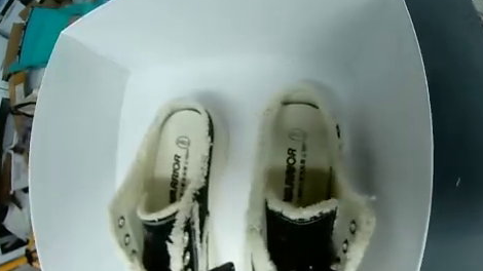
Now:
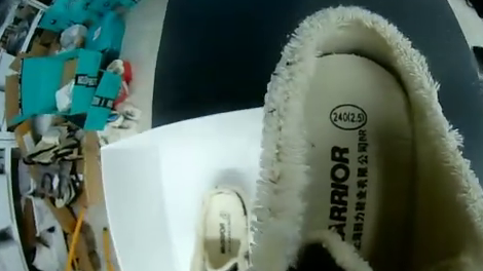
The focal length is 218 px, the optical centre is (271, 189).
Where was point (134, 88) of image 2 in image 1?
hidden
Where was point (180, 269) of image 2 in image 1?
hidden
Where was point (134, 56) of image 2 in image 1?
hidden
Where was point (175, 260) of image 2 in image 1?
hidden
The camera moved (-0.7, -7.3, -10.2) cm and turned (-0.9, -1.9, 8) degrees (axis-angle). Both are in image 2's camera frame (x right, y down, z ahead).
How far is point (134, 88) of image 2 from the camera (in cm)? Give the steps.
Same point in image 1: hidden, so can't triangulate
Depth ~ 106.8 cm
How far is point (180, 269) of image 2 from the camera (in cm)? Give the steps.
Same point in image 1: hidden, so can't triangulate
Depth ~ 34.7 cm
